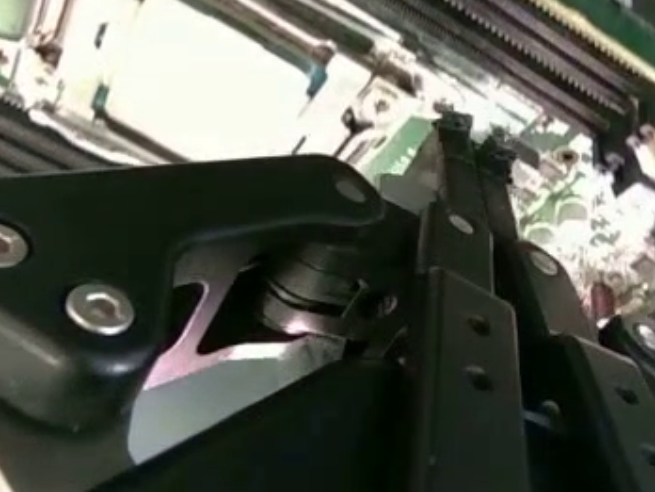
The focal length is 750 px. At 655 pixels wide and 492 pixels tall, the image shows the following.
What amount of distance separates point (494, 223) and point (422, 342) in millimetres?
54

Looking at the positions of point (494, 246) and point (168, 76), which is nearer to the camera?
point (494, 246)

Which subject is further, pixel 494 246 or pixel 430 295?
pixel 494 246

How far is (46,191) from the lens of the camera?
8.6 centimetres

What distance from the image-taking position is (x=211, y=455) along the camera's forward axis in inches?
2.69

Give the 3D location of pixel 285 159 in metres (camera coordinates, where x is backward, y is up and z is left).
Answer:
(-0.113, 0.013, 0.006)

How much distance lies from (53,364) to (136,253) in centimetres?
1.8

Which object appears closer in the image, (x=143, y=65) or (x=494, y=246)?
(x=494, y=246)

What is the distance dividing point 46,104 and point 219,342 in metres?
0.11

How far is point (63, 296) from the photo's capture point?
7.5 cm

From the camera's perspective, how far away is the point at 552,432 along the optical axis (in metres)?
0.09

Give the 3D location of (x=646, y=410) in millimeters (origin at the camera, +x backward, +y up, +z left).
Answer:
(-86, -20, -38)

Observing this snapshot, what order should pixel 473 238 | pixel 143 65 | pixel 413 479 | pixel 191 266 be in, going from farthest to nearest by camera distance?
pixel 143 65, pixel 473 238, pixel 191 266, pixel 413 479

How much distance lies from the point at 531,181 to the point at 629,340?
73 mm

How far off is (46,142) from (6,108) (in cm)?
1.3

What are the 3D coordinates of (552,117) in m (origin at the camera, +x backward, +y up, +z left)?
(-0.163, 0.029, -0.050)

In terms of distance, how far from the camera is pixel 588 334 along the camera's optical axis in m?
0.11

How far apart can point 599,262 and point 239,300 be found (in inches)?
4.73

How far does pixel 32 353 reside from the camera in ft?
0.23

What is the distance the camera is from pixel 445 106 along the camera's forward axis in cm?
16.2

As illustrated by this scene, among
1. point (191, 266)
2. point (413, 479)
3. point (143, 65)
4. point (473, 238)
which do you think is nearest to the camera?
point (413, 479)

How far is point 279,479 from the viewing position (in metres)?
0.07

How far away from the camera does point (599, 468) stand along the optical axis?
0.08m
